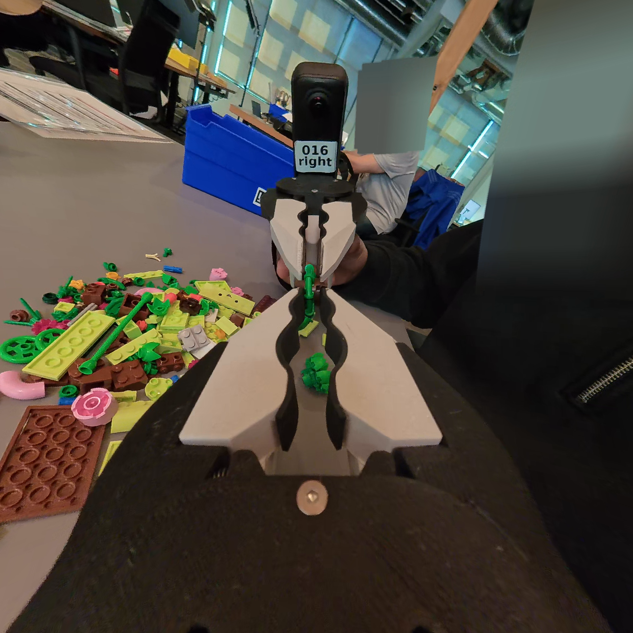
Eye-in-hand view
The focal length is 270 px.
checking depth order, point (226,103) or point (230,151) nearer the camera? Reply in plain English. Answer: I'd say point (230,151).
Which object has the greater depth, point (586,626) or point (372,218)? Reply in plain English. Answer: My answer is point (372,218).
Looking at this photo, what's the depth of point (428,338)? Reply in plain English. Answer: The depth is 380 millimetres.
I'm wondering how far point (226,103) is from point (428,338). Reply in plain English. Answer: My estimate is 5935 millimetres.
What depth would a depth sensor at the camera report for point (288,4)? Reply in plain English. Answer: About 4808 millimetres from the camera.
